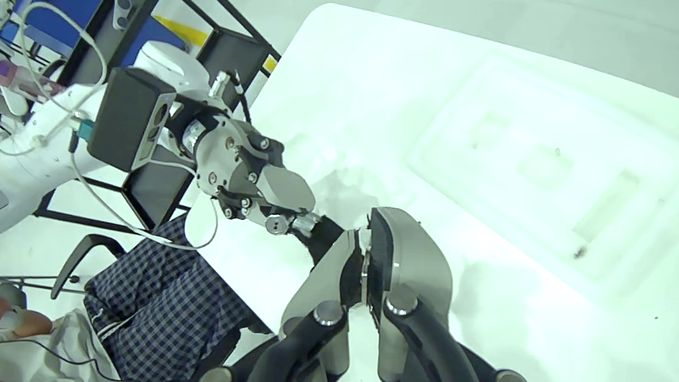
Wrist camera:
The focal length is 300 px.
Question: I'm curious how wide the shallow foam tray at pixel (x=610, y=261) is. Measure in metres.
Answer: 0.221 m.

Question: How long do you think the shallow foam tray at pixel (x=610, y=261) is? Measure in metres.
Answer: 0.341 m.

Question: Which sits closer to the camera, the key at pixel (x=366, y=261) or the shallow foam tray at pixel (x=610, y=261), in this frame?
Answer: The key.

